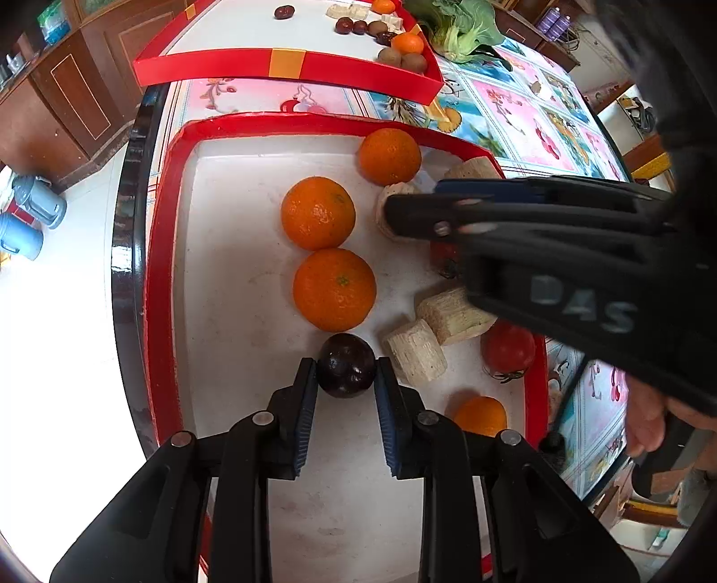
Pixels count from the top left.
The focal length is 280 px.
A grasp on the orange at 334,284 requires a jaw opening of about 0.035m.
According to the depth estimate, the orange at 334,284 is 0.108m from the camera.
